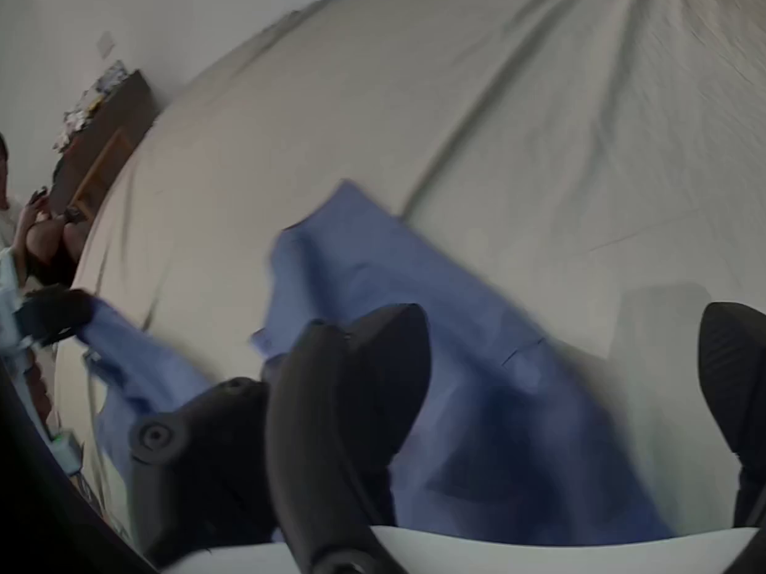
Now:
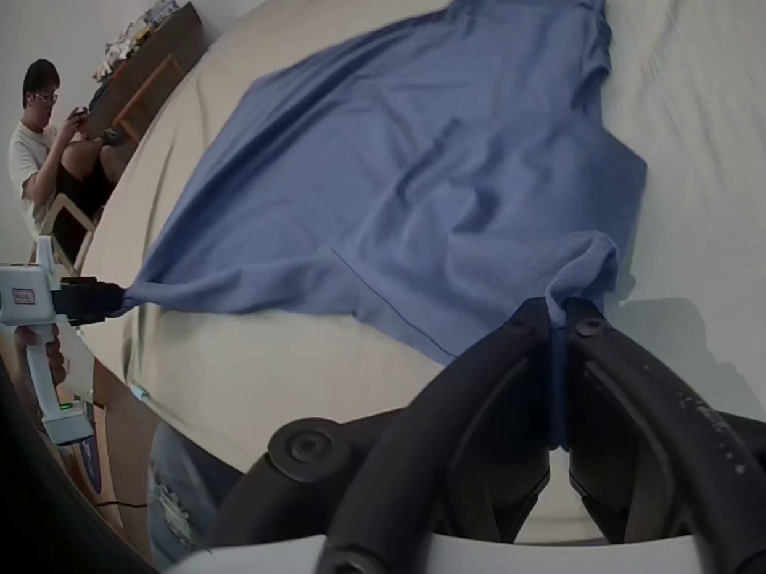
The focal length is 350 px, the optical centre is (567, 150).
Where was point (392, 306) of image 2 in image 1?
out of view
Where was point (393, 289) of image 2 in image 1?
out of view
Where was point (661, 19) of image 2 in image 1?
[586, 137]
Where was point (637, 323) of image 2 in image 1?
out of view
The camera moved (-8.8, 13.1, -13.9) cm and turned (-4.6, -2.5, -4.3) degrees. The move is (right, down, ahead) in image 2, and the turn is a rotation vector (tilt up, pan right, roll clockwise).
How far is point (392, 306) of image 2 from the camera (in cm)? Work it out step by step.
Match in image 1: out of view, so can't triangulate
Depth by eye ~ 19.4 cm
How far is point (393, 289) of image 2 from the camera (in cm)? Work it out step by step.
Match in image 1: out of view, so can't triangulate
Depth by eye ~ 19.9 cm
